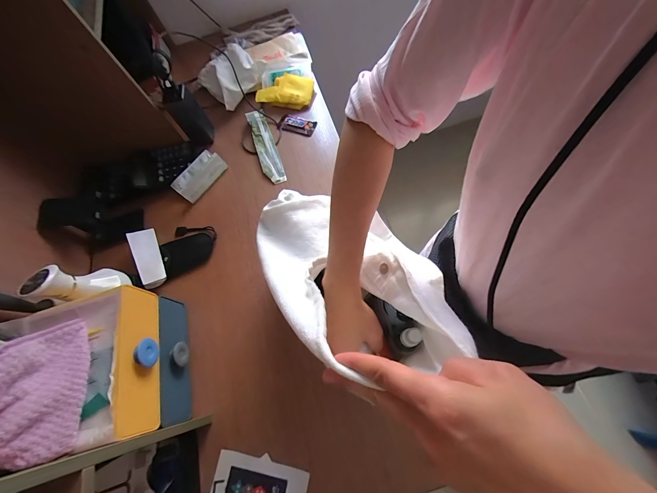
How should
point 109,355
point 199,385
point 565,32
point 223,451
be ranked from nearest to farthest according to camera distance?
point 565,32 → point 109,355 → point 223,451 → point 199,385

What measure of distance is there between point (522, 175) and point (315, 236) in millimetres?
259

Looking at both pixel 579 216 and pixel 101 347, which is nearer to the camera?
pixel 579 216

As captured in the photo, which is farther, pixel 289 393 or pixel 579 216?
pixel 289 393

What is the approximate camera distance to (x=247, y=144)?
65.7cm

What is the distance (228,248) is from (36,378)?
12.53 inches

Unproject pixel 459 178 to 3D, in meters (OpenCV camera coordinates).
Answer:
(0.752, -0.391, 1.641)

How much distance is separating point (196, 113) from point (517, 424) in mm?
724

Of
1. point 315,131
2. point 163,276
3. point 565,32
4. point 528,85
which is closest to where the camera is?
point 565,32

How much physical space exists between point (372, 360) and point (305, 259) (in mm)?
226

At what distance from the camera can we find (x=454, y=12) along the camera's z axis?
0.665 ft

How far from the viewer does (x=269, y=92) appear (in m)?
0.673

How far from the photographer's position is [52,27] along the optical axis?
445 mm

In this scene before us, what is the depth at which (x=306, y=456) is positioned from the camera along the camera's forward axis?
0.428 m

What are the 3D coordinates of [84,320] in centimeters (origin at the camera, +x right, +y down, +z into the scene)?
(-33.6, 10.2, 39.4)

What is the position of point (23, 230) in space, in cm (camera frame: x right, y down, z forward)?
(-53.7, -2.9, 50.4)

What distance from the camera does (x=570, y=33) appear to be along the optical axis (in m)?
0.156

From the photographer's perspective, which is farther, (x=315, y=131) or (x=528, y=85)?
(x=315, y=131)

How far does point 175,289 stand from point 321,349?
0.436 metres

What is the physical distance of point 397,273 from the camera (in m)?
0.331

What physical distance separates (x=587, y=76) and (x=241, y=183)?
58.1cm

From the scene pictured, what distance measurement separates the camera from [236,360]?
1.636 feet

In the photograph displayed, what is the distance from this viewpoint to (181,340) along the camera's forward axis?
19.13 inches
